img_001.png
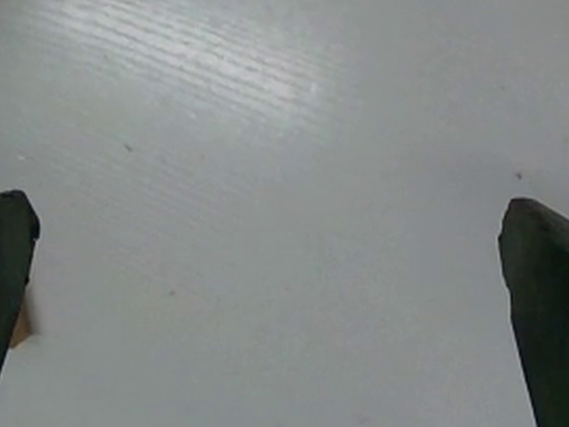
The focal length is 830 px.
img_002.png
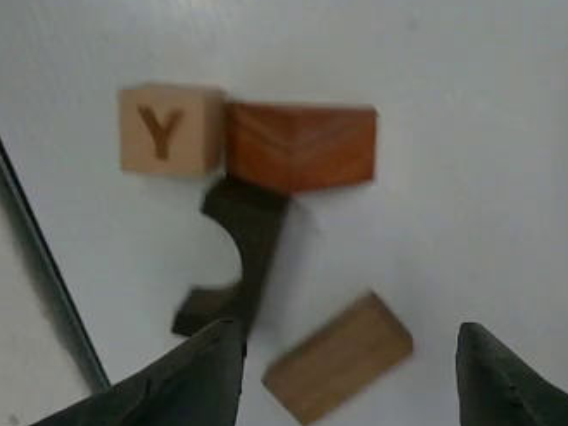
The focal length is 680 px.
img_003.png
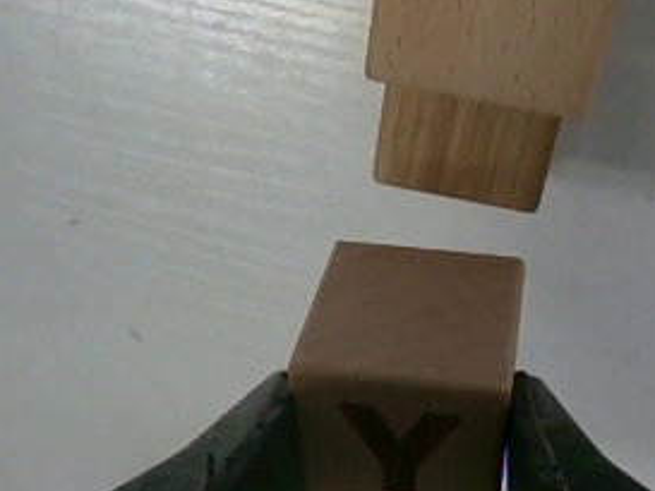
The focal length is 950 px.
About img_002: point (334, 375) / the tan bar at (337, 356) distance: 0.9 cm.
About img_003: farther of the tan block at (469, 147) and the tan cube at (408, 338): The tan block.
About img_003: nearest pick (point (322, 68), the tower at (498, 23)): The tower at (498, 23).
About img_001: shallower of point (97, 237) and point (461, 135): Point (461, 135).
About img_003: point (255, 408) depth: 12.6 cm.
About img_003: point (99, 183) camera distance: 22.9 cm.
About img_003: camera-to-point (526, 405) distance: 12.3 cm.
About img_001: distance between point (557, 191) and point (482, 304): 5.6 cm.
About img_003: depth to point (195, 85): 21.2 cm.
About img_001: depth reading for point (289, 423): 37.9 cm.
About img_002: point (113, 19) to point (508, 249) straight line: 17.7 cm.
